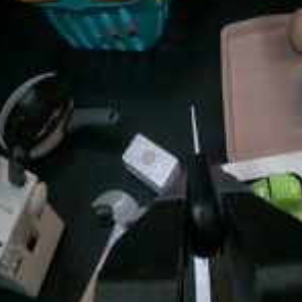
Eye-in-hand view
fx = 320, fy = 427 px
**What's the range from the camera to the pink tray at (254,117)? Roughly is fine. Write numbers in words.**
Forty-two centimetres

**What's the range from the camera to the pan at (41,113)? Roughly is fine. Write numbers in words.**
Forty-seven centimetres

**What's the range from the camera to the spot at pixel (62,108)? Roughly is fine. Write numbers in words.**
Forty-seven centimetres

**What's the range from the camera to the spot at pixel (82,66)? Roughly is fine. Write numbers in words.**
Fifty-seven centimetres

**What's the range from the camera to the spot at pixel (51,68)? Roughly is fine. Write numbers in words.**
Fifty-nine centimetres

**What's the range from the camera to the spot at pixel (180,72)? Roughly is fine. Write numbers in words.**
Fifty centimetres

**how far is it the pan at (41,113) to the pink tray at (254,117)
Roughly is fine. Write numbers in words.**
Thirty centimetres

